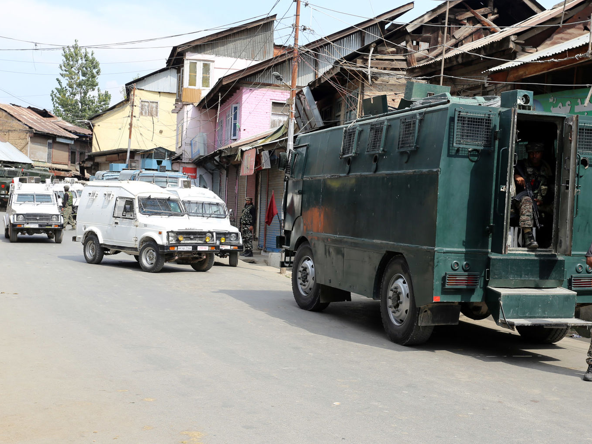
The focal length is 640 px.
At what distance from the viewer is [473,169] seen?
305 inches

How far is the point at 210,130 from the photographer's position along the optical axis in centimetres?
4148

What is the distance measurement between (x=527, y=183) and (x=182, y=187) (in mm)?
14222

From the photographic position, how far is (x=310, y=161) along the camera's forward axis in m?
11.7

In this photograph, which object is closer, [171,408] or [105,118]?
[171,408]

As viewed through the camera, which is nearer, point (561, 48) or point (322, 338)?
point (322, 338)

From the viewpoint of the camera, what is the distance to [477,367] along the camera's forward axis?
7283mm

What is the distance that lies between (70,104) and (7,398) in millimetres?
80473

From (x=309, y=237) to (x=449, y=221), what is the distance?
406cm

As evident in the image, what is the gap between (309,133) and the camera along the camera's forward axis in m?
12.0

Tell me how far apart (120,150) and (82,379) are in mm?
48160

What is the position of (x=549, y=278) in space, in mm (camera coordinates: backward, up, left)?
(-7864, -701, -3143)

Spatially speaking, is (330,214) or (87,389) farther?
(330,214)

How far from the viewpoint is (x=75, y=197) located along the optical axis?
38025mm

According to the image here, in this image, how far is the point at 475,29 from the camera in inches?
860

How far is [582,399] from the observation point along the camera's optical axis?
6.03 meters

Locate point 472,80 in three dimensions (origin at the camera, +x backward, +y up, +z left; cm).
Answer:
(-1579, 351, -439)

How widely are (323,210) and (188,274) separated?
6560 millimetres

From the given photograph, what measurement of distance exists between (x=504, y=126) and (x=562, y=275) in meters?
2.00

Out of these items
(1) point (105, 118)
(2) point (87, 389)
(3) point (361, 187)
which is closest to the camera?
(2) point (87, 389)

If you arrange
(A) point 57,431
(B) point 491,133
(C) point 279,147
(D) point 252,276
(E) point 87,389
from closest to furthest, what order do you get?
(A) point 57,431, (E) point 87,389, (B) point 491,133, (D) point 252,276, (C) point 279,147

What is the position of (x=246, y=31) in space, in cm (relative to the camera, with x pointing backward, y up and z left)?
(-4259, 1265, 327)

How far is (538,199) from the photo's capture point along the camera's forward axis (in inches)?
335
